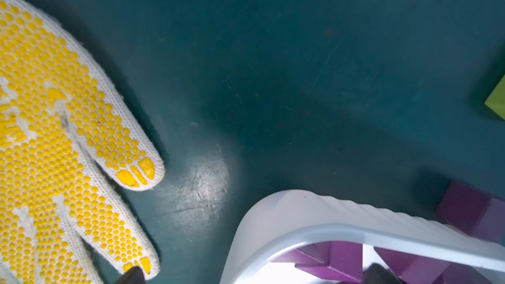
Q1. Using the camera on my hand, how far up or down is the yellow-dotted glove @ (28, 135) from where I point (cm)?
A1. up 3.6

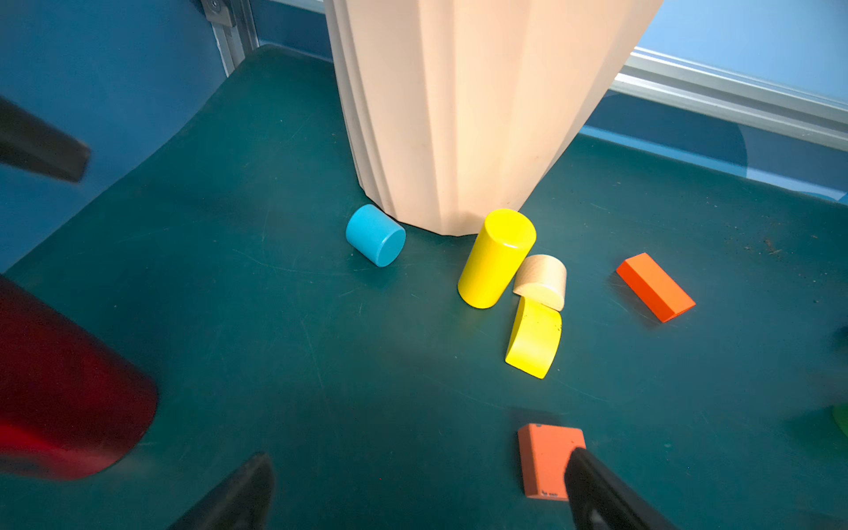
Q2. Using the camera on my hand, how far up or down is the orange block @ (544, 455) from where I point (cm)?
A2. down 4.2

